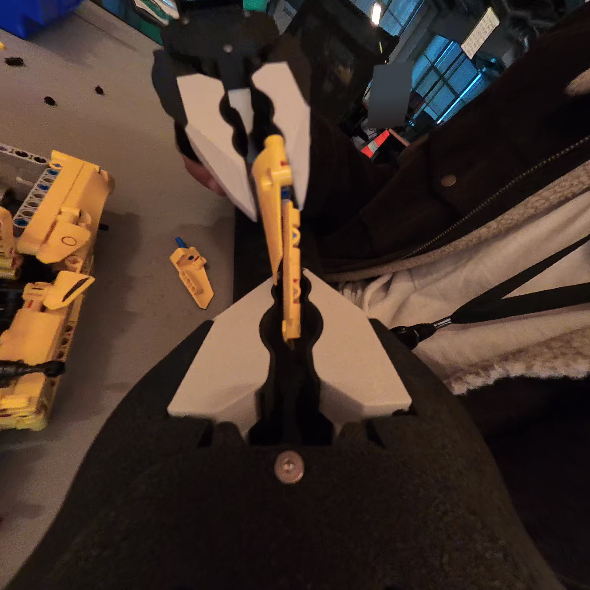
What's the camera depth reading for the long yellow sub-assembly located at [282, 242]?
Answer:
Approximately 4 inches
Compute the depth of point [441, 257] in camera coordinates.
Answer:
Approximately 11 inches
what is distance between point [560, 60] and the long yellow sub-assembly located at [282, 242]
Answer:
Approximately 13 inches
